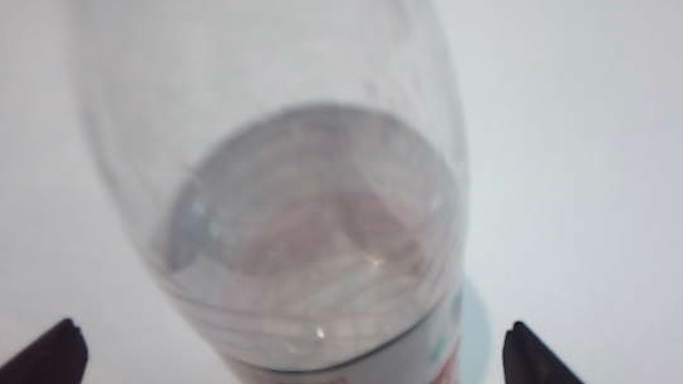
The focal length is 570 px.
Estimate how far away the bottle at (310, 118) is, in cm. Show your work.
True span ≈ 20.4 cm
Opposite edges: (88, 132), (459, 110)
Apparent span = √((459 − 88)² + (132 − 110)²) = 372 px
Depth = focal length × true span / apparent span = 570 × 20.4 / 372 = 31.3 cm
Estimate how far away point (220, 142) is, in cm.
30.3
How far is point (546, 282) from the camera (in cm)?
23.4
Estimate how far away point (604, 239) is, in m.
0.243
